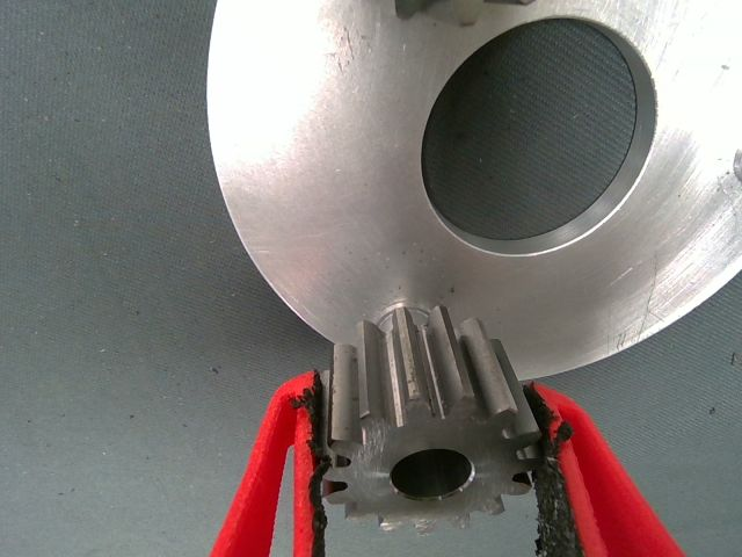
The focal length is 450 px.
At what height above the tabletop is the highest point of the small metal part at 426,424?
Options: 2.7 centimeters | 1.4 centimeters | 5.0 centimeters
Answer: 5.0 centimeters
